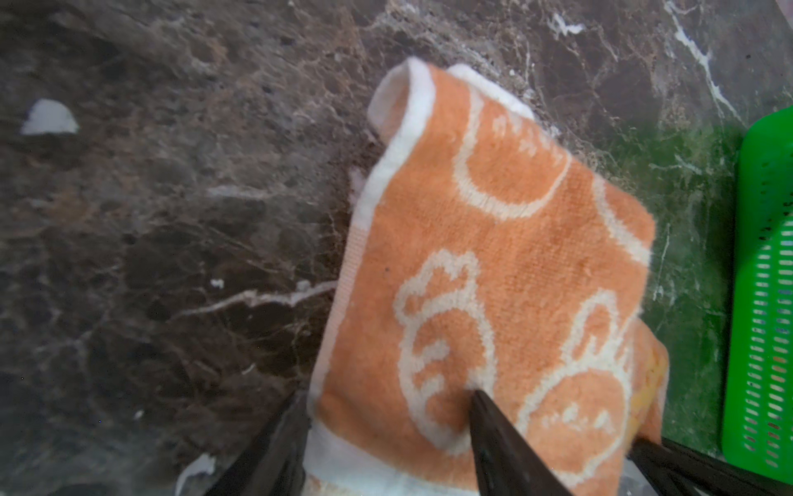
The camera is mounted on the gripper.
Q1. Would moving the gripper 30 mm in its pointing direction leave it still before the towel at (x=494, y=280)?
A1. no

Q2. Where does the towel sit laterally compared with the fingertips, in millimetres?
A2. 36 mm right

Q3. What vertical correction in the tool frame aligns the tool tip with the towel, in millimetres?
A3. 39 mm up

